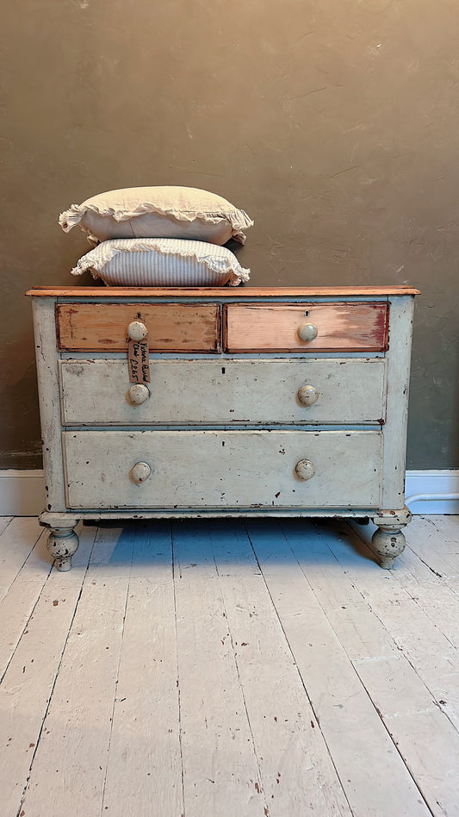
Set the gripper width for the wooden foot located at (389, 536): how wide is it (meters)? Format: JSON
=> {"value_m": 0.09}
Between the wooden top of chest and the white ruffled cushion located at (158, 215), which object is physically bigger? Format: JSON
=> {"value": "wooden top of chest"}
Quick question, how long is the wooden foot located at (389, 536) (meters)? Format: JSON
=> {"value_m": 0.16}
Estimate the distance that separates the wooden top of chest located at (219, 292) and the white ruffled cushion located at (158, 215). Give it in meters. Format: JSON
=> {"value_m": 0.26}
